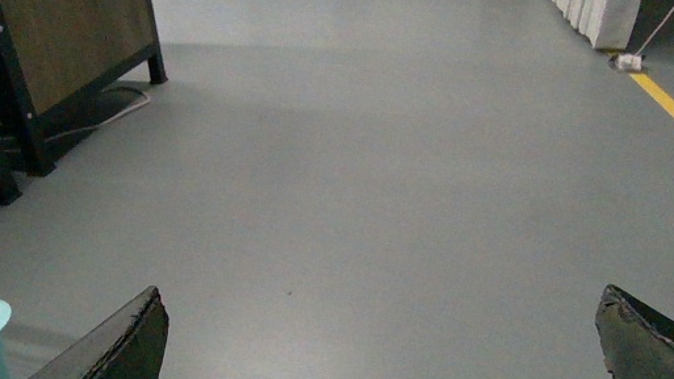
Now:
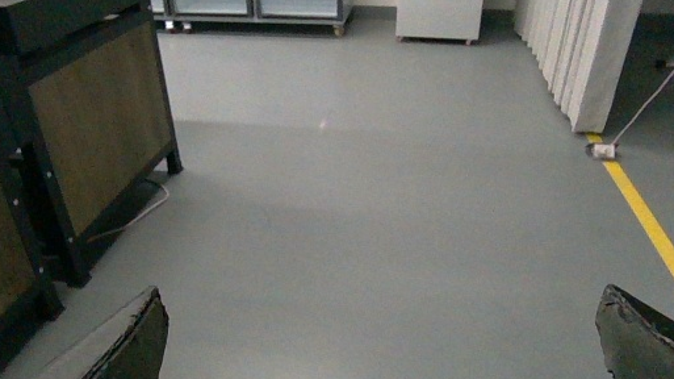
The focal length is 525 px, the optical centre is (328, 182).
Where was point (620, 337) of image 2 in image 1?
on the gripper
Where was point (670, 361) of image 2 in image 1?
on the gripper
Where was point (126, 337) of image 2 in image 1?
on the gripper
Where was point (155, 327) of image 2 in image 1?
on the gripper
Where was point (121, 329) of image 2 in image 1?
on the gripper
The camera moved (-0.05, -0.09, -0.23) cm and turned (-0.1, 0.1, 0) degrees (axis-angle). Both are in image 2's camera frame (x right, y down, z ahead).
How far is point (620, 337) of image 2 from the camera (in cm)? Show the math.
Same point in image 1: it moves with the camera, so can't triangulate
Depth ≈ 9.2 cm
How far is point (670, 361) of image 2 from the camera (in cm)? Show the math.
Same point in image 1: it moves with the camera, so can't triangulate
Depth ≈ 8.0 cm
